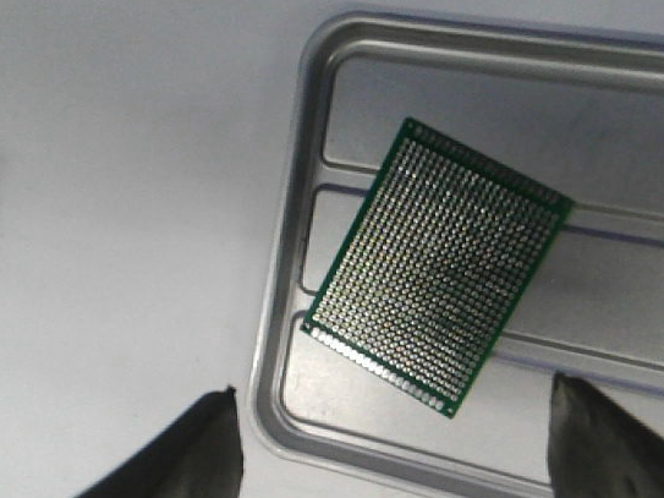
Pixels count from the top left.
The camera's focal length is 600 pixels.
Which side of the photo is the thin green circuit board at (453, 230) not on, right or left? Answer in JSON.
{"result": "left"}
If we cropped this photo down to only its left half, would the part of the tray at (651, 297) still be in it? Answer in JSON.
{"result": "no"}
